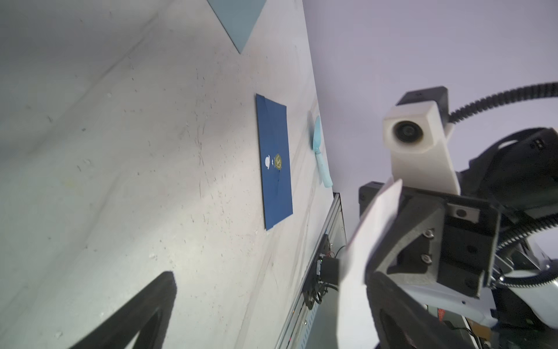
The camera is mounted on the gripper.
the dark blue envelope located at (272, 112) approach depth from the jaw tips: 32.0cm
shift to point the jaws at the dark blue envelope located at (272, 112): left: 0.4cm and up: 1.5cm
